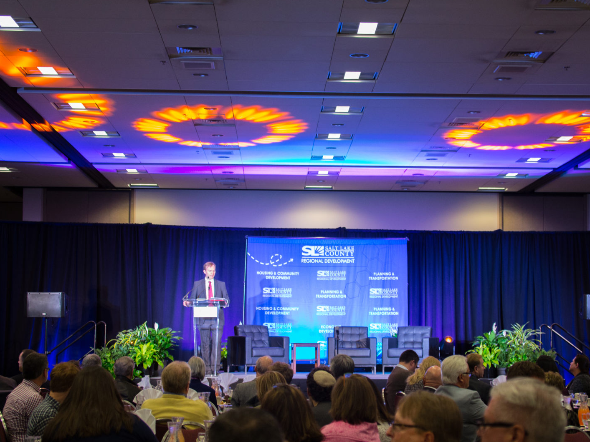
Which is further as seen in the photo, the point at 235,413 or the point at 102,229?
the point at 102,229

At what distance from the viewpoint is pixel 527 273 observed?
14.7 metres

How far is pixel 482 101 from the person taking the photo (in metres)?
9.30

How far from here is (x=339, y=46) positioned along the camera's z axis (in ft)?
25.0

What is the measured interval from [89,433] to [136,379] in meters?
7.69

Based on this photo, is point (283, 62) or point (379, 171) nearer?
point (283, 62)

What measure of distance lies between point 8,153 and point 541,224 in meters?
10.7

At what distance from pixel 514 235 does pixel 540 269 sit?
0.88m

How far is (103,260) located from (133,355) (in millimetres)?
2542

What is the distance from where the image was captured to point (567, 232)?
48.2 ft

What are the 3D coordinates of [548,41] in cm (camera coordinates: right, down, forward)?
(263, -187, 737)

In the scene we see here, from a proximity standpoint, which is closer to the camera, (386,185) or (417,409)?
(417,409)

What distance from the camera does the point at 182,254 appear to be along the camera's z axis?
1473cm

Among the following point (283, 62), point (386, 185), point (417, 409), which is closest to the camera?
point (417, 409)

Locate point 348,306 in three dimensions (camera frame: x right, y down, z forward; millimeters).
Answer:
(1101, 1743, 14469)

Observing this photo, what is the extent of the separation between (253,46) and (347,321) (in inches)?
311

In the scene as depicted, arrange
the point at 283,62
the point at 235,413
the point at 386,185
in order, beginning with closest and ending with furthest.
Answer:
the point at 235,413, the point at 283,62, the point at 386,185

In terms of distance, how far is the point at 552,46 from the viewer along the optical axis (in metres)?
7.48

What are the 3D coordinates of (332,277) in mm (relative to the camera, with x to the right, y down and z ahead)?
(781, 1153, 14574)

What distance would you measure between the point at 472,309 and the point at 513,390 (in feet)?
44.0

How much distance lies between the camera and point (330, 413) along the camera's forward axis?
383cm

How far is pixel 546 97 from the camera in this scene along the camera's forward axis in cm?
912

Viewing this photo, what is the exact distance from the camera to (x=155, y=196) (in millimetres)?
15673
